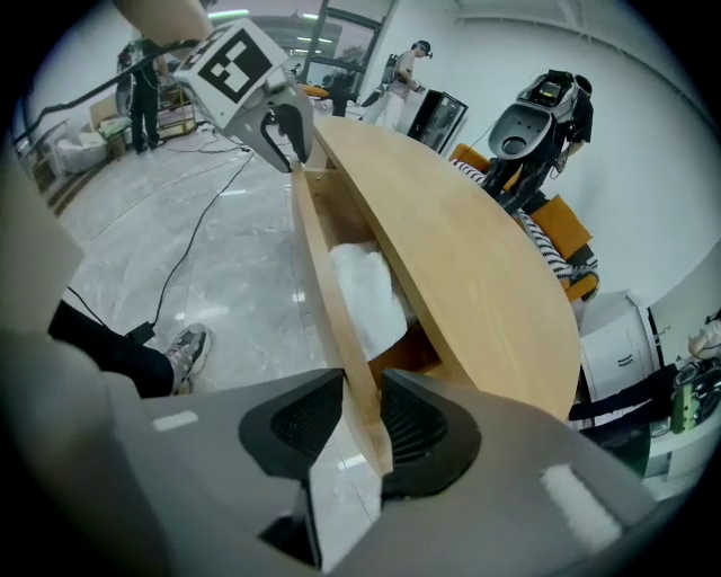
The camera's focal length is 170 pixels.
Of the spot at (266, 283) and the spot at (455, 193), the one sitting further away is the spot at (266, 283).
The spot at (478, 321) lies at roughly 12.0 cm from the camera.
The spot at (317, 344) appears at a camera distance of 49.7 cm.
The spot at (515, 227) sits 33.8 cm from the camera.
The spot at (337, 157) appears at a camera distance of 21.9 cm.
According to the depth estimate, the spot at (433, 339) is 11.2 cm from the camera.
